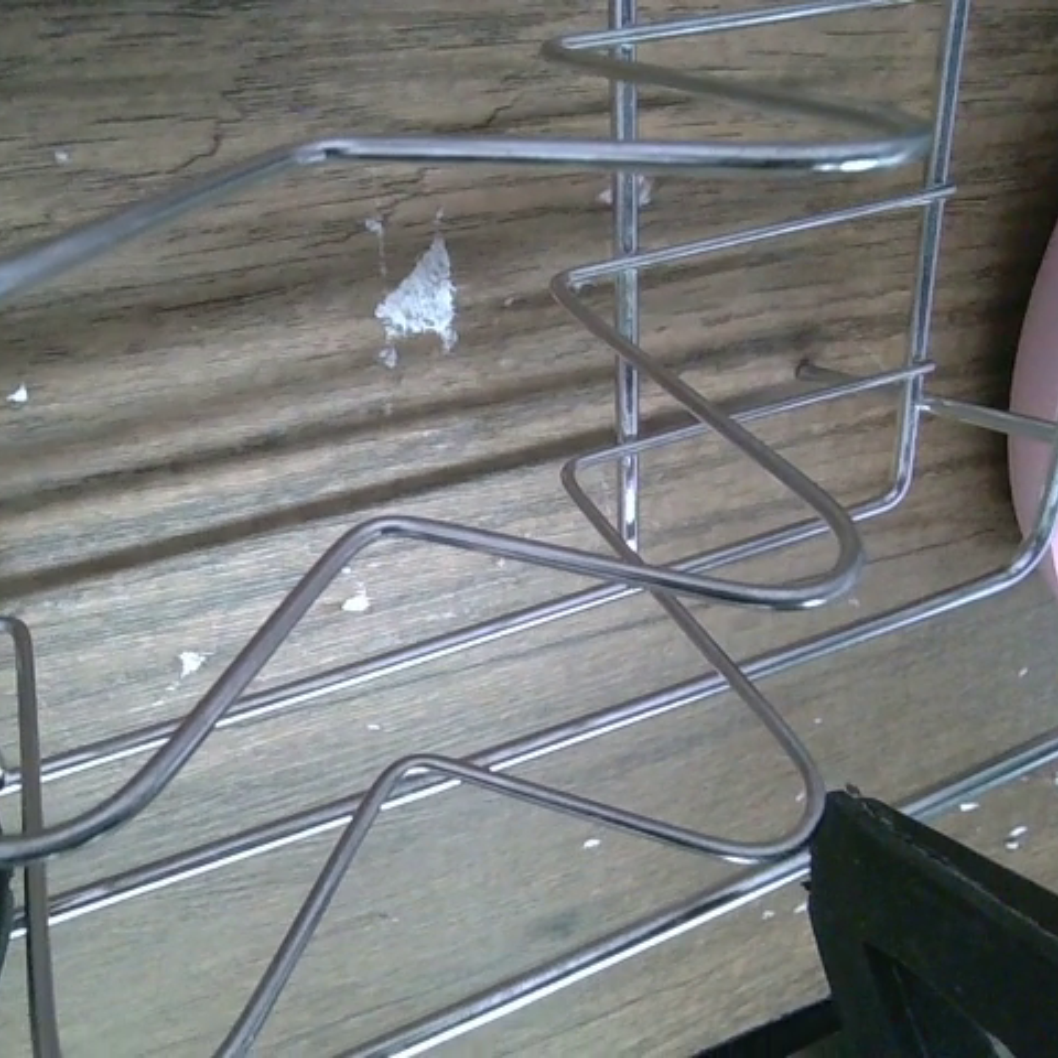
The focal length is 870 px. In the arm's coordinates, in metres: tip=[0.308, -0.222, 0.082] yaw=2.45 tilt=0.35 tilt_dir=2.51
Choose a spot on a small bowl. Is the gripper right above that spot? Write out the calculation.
Small bowl: pixel (1048, 342)
Spot straight below the gripper: (270, 575)
Offset right in the picture ~ 0.157 m
Offset up in the picture ~ 0.034 m
Picture right, in the arm's axes = (cos(yaw), sin(yaw)) = (cos(2.45), sin(2.45)) = (-0.770, 0.638)
Picture up, in the arm's axes = (-sin(yaw), cos(yaw)) = (-0.638, -0.770)
Move = offset right * picture right + offset up * picture up = 0.157 * (-0.770, 0.638) + 0.034 * (-0.638, -0.770) = (-0.143, 0.074) m
Goal = tip + move = (0.308, -0.222) + (-0.143, 0.074) = (0.165, -0.148) m
Distance to move = sqrt((-0.143)**2 + 0.074**2) = 0.161 m
Lined up (within 0.02 m)? 0.161 >= 0.02, so no
